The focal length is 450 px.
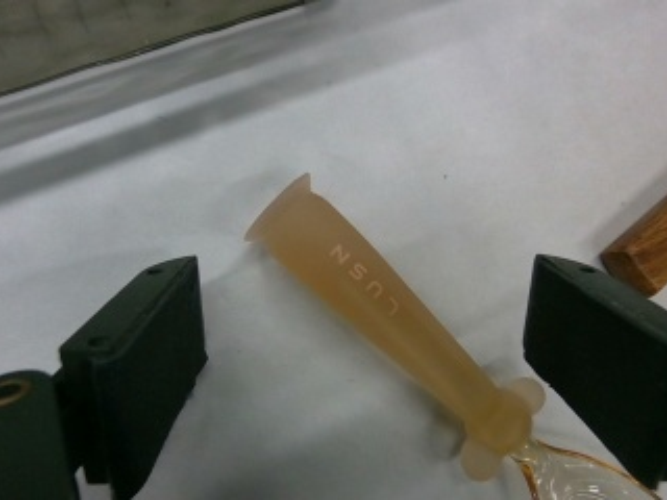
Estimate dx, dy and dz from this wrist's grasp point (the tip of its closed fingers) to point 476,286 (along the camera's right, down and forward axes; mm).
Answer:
(29, 2, 6)

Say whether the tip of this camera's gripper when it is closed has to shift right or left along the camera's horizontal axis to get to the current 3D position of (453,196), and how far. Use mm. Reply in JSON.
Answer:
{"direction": "right", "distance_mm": 24}

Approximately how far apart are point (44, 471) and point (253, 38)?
11.2 cm

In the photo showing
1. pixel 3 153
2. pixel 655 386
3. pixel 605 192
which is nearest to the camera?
pixel 655 386

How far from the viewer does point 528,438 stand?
0.108 meters

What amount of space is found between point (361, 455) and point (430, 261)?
0.050 m

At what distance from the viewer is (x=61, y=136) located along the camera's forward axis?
4.26 inches

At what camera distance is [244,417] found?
0.103 metres

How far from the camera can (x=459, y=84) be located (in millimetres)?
131

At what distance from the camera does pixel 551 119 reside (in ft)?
0.440

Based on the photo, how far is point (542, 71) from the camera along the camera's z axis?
0.137 metres

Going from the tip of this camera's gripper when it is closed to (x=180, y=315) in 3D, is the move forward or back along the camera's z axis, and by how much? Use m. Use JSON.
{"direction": "back", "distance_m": 0.035}

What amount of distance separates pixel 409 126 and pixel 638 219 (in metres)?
0.073

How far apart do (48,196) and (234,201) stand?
4.3 centimetres

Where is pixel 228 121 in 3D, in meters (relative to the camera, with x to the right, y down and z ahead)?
(-0.027, -0.033, 0.117)

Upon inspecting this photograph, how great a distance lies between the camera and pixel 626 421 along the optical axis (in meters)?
0.072

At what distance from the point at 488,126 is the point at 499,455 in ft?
0.286

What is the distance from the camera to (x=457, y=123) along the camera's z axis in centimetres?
12.8

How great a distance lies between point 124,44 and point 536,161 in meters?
0.114

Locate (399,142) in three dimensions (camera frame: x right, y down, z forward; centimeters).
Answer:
(1.8, -2.9, 12.4)

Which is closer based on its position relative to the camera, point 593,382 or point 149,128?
point 593,382

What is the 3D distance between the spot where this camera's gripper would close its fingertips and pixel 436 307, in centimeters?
1.9

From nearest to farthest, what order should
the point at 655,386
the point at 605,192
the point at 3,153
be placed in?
1. the point at 655,386
2. the point at 3,153
3. the point at 605,192

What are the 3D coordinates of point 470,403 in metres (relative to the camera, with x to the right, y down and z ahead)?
(0.032, 0.036, 0.106)

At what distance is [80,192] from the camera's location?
4.20 inches

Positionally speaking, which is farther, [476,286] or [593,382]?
[476,286]
